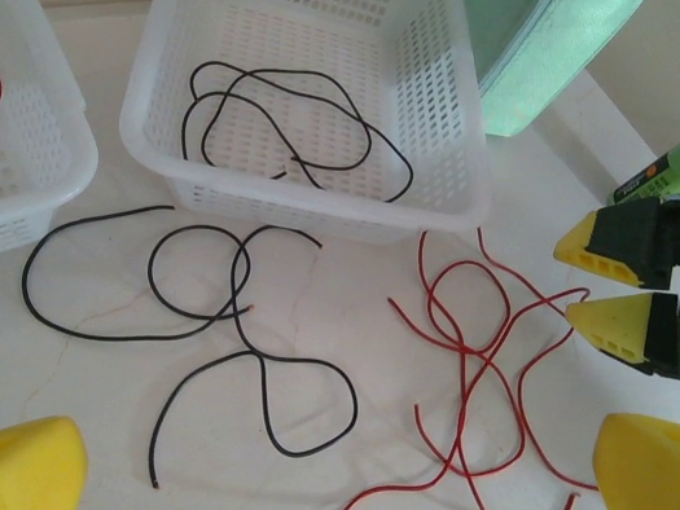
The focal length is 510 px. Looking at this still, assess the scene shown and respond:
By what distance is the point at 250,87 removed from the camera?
486 mm

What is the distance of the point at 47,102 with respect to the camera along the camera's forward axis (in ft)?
1.05

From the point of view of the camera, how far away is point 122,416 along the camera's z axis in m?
0.33

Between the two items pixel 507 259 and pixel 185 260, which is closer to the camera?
pixel 185 260

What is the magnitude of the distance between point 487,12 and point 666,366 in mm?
329

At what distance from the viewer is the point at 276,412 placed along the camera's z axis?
365mm

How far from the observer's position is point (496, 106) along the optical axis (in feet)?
1.65

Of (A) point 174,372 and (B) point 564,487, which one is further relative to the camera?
(B) point 564,487

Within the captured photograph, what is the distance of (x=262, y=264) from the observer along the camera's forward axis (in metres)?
0.41

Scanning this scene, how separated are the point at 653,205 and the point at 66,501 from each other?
34.7 centimetres

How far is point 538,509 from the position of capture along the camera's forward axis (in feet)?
1.29

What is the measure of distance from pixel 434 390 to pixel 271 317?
14.4 cm

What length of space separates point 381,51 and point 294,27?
0.10 metres

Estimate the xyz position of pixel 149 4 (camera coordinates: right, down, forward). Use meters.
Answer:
(-0.200, -0.263, 0.525)

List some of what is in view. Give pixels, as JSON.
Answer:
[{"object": "black cable", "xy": [290, 124]}, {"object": "black cables", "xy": [192, 298]}]

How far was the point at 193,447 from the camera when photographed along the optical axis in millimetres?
337

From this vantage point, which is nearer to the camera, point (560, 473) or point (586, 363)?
point (560, 473)

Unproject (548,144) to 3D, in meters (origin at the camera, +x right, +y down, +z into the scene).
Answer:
(0.245, -0.130, 0.602)
